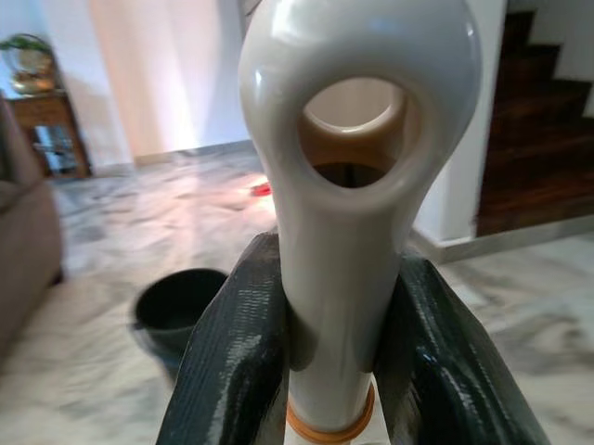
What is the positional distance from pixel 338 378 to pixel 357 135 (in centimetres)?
5.1

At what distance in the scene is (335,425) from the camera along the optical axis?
95 mm

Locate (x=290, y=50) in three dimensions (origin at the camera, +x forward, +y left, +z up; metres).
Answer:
(0.068, 0.001, 0.030)

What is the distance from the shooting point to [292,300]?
6.7cm

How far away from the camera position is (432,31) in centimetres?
6.7

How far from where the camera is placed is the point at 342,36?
62mm

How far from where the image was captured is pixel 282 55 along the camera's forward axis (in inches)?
2.74

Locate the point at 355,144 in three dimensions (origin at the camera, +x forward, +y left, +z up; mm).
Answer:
(68, -10, 13)

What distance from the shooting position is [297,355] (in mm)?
74

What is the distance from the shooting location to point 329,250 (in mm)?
59

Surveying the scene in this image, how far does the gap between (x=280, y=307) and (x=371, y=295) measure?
16mm

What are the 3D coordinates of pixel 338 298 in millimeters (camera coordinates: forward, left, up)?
(64, -7, -14)

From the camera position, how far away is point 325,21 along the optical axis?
61 mm

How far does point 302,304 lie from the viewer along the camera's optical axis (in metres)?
0.067
